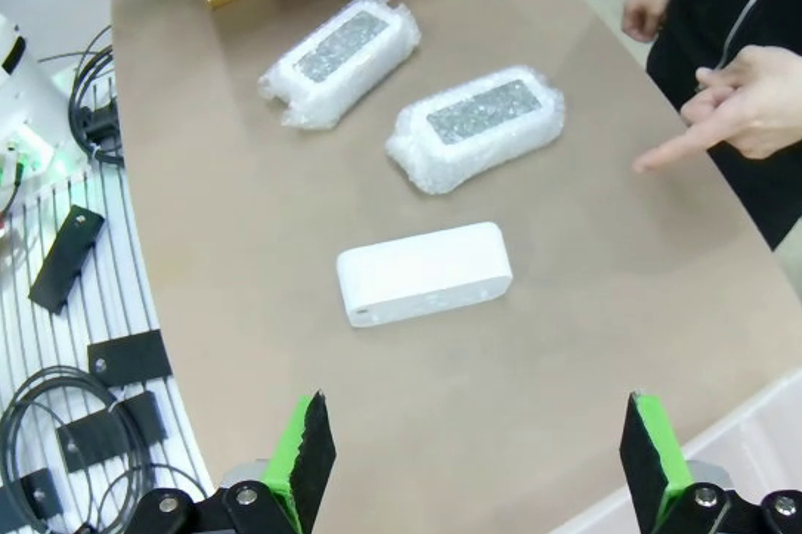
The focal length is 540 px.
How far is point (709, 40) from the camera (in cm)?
56.8
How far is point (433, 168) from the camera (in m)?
0.474
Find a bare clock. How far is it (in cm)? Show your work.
Pixel: (424, 272)
Edges: (342, 291), (507, 257)
Apparent size = √((507 - 342)² + (291 - 257)²) = 168 px
Physical size ≈ 12.9 cm
Distance = focal length × physical size / apparent size = 540 × 12.9 / 168 = 41.5 cm
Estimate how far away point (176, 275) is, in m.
0.456
